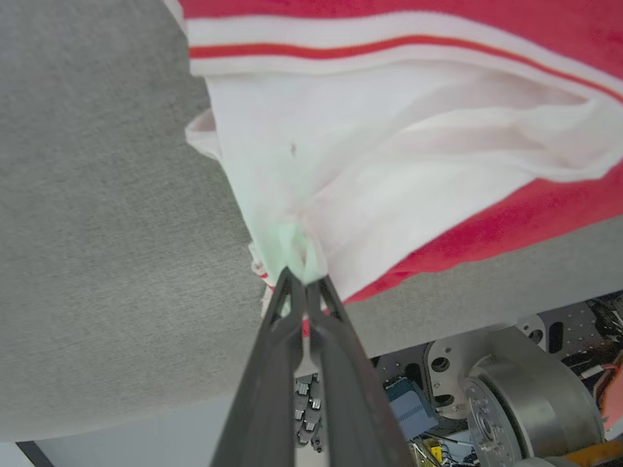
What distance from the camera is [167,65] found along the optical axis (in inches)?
5.31

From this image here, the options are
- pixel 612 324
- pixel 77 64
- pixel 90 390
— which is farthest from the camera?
pixel 612 324

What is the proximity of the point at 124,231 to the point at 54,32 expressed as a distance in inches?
3.75

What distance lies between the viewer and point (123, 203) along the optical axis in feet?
0.52

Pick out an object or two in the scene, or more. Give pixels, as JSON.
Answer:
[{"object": "white sleeve", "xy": [387, 163]}]

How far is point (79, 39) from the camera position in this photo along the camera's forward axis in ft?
0.44

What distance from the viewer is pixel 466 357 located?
416mm

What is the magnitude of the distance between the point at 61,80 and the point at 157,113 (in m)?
0.05

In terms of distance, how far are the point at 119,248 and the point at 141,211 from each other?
2.6 cm

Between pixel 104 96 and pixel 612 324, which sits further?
pixel 612 324

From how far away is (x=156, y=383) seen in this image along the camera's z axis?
0.673 ft

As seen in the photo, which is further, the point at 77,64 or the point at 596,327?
the point at 596,327

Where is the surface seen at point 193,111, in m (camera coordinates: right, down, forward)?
(-0.053, -0.055, 0.141)

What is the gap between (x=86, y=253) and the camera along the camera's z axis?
0.17 metres

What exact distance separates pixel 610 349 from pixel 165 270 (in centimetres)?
62.7

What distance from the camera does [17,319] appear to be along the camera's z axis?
0.609 ft

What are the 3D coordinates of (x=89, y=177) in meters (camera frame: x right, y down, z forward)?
(-0.108, -0.028, 0.153)

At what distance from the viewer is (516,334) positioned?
41.5 centimetres
